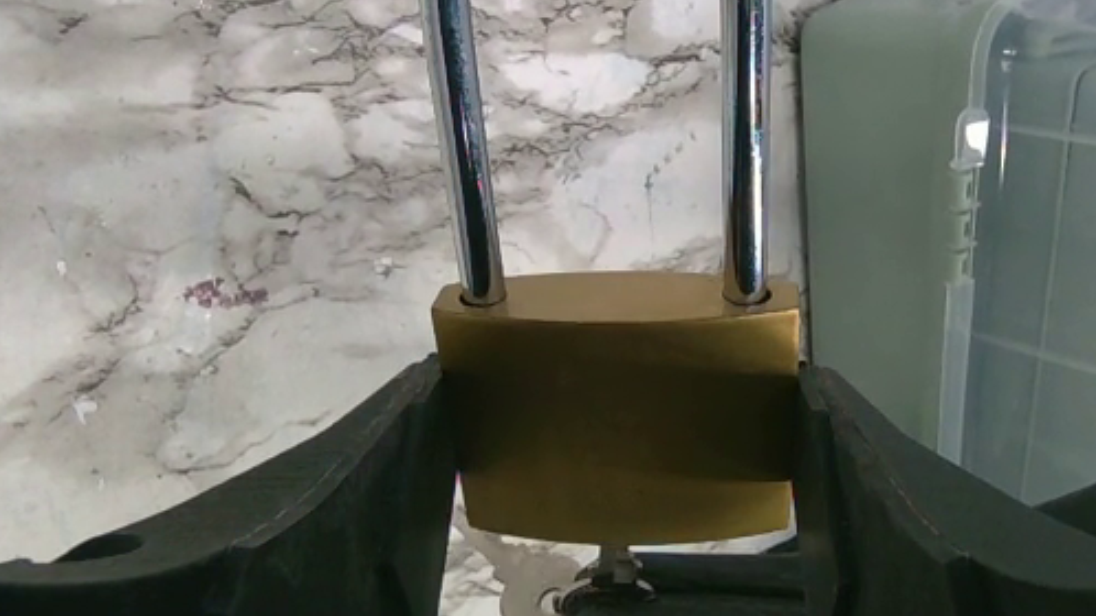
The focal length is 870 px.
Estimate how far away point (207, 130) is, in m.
0.257
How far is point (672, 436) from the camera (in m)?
0.139
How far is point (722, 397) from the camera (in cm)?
13.7
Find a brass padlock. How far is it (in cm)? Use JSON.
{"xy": [621, 401], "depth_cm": 13.7}
